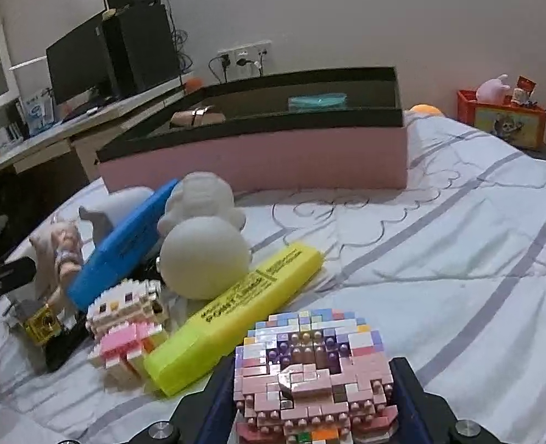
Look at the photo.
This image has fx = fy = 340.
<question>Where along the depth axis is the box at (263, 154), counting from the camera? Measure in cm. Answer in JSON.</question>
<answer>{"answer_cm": 24.5}</answer>
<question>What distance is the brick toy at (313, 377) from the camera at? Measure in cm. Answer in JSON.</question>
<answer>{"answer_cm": 9.0}</answer>
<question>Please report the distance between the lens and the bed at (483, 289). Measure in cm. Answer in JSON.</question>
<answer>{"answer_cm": 13.1}</answer>
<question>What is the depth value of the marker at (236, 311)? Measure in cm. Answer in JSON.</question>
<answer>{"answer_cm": 14.1}</answer>
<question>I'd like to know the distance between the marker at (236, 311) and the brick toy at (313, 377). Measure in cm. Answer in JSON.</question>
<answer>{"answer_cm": 5.9}</answer>
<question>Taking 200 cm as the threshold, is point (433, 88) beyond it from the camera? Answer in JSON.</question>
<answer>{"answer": false}</answer>
